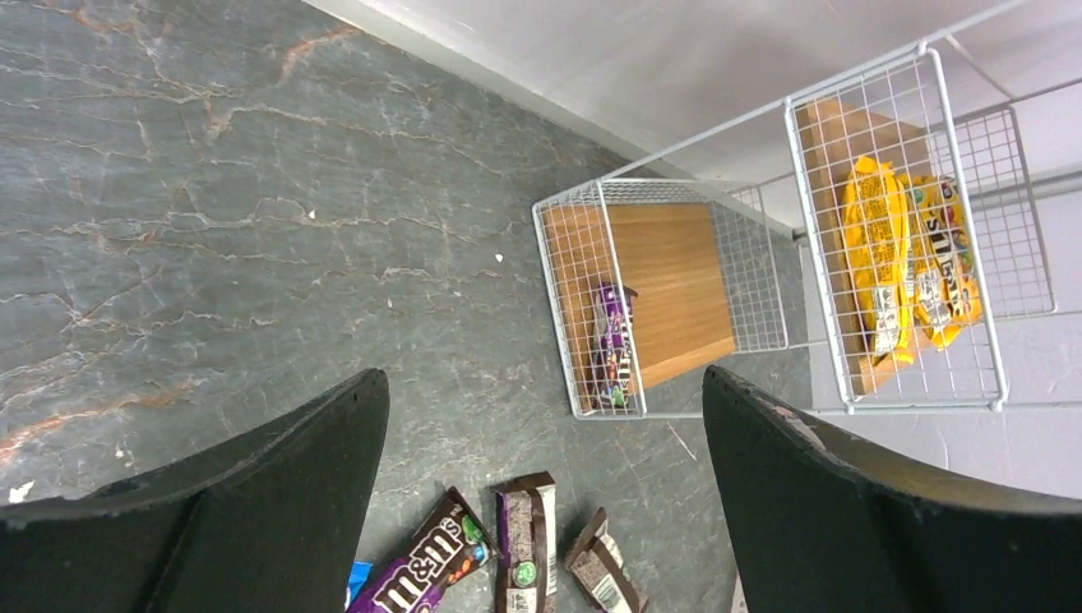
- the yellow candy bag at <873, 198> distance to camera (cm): 31
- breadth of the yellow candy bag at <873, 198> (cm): 4
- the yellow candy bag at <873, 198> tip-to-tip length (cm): 12
